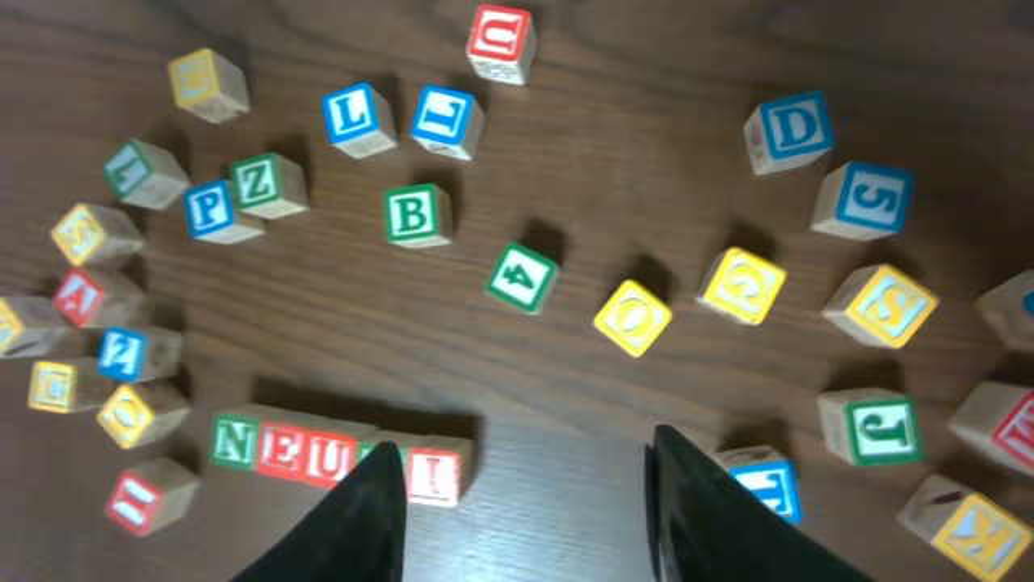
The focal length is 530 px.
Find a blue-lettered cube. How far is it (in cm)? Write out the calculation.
Location: (357, 112)
Edges: (347, 88), (369, 154)
Span in the image = √((369 - 347)² + (154 - 88)²) = 70 px
Real span ≈ 3.9 cm
Distance = focal length × real span / span in the image = 530 × 3.9 / 70 = 29.5 cm
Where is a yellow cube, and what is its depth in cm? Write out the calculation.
Location: (634, 317)
Edges: (609, 299), (657, 337)
Span in the image = √((657 - 609)² + (337 - 299)²) = 61 px
Real span ≈ 3.1 cm
Distance = focal length × real span / span in the image = 530 × 3.1 / 61 = 26.9 cm
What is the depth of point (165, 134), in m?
0.358
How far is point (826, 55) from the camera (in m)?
0.288
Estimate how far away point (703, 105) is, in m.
0.297
